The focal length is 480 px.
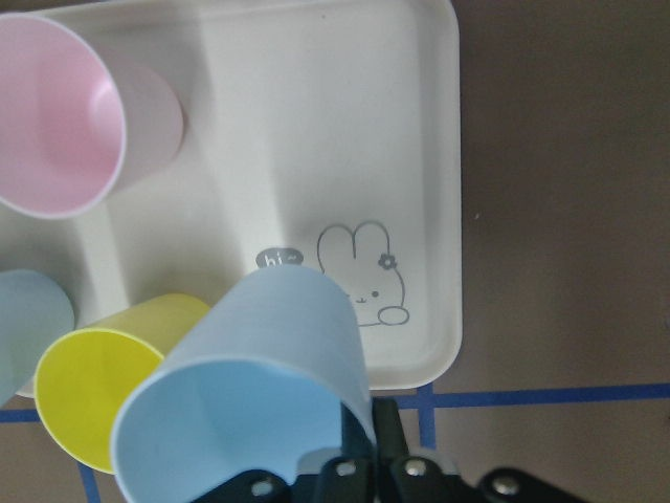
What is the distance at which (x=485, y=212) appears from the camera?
284 mm

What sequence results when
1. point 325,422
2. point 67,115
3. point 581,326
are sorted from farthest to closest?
point 581,326 > point 67,115 > point 325,422

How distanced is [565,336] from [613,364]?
36 mm

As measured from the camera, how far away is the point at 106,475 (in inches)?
13.74

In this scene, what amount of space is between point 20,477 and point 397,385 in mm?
288

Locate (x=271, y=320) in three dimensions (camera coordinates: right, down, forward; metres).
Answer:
(-0.020, 0.021, 0.146)

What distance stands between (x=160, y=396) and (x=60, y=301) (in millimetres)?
192

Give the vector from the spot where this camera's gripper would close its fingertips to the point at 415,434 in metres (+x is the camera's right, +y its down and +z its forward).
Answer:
(0.039, 0.064, 0.162)

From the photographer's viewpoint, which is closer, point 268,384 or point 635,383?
point 268,384

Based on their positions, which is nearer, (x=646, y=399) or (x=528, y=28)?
(x=528, y=28)

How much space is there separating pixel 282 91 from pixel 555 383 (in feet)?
0.802

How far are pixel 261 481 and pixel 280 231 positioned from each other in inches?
7.86

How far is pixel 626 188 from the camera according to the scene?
0.899ft

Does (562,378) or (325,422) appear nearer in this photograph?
(325,422)

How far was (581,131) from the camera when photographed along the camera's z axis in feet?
0.881

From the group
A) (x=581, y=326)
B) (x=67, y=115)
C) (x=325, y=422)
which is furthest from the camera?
(x=581, y=326)

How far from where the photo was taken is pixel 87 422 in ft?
0.819

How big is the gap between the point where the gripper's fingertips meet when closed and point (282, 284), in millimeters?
58

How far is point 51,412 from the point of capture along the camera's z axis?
23.7cm

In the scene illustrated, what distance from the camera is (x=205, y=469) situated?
0.164 meters

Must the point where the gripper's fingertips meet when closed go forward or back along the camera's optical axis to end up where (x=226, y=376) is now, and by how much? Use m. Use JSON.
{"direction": "forward", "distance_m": 0.031}

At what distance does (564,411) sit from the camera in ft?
1.018

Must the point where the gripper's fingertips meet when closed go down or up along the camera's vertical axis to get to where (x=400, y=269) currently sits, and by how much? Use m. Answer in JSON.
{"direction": "up", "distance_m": 0.047}

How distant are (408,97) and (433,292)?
0.115 m

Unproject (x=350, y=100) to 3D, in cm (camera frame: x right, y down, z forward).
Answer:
(0.6, -8.5, 27.3)

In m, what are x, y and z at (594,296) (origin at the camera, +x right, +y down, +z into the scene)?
(0.153, 0.027, 0.291)

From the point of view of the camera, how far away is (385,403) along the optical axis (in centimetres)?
15.2
